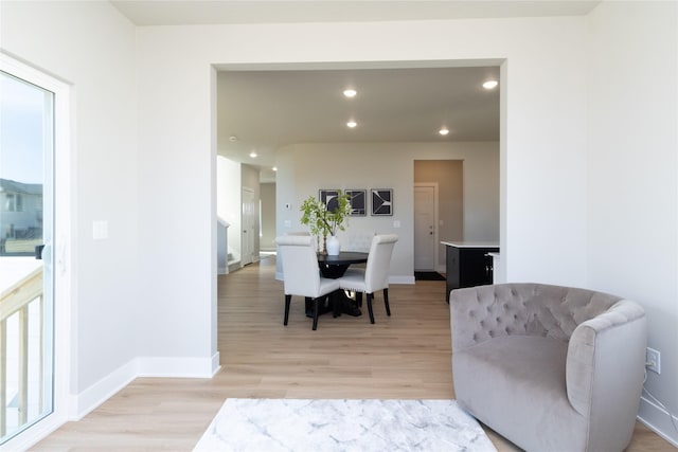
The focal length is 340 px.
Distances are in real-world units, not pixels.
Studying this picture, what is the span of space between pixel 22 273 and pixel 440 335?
3.20 meters

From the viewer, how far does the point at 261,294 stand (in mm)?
5262

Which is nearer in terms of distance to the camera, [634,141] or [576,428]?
[576,428]

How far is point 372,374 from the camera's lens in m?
2.52

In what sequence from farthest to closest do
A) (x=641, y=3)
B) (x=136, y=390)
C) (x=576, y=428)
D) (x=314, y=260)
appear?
(x=314, y=260), (x=136, y=390), (x=641, y=3), (x=576, y=428)

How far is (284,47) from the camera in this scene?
2.49 m

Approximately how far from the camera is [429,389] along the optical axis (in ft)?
7.52

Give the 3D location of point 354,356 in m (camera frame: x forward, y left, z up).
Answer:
(2.87, -0.13, -1.09)

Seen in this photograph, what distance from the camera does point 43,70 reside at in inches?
70.3

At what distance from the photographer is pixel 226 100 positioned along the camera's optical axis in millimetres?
4125

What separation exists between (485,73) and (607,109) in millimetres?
1349

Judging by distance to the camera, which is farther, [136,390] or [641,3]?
[136,390]

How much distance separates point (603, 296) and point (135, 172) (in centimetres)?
310

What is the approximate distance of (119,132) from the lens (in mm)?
2342

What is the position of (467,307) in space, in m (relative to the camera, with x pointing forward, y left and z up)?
(2.09, -0.79, -0.50)

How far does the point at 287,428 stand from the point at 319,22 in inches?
104

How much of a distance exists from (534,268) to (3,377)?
123 inches

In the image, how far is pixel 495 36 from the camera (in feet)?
7.91

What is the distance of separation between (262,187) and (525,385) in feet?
41.5

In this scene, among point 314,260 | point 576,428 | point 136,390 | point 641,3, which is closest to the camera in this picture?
point 576,428

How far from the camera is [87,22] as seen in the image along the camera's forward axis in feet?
6.75

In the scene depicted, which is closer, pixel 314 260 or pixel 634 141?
pixel 634 141

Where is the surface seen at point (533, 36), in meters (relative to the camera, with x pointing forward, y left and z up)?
(2.40, -1.37, 1.33)
